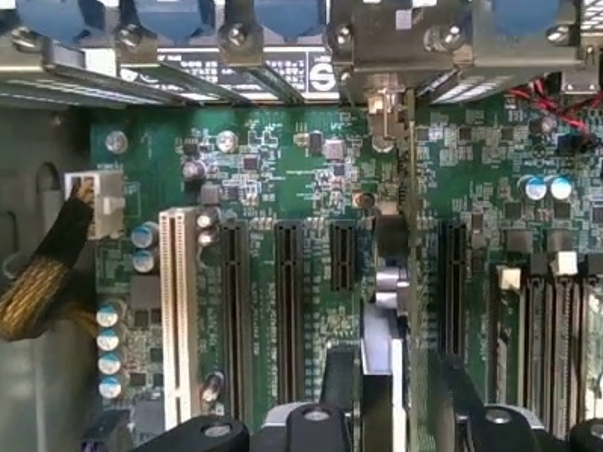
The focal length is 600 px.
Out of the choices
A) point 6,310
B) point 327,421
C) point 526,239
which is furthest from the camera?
point 526,239

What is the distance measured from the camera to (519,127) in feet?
0.705

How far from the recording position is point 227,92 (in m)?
0.189

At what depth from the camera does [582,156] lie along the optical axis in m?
0.214

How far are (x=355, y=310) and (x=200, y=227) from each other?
2.62 inches

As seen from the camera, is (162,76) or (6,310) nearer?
(162,76)

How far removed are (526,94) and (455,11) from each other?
109 mm

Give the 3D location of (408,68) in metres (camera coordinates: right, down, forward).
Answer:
(0.021, -0.030, 0.112)

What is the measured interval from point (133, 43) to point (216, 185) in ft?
0.377

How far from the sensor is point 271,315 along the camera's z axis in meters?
0.231

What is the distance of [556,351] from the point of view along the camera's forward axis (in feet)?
0.729

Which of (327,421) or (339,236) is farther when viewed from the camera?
(339,236)

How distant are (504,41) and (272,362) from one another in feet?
0.526

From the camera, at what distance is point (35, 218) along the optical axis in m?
0.208

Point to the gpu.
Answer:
(384, 272)

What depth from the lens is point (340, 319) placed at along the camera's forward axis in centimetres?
23.0

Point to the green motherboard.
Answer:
(593, 197)

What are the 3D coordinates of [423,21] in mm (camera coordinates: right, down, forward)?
(23, -39, 109)

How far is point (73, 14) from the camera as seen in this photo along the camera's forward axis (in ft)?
0.338
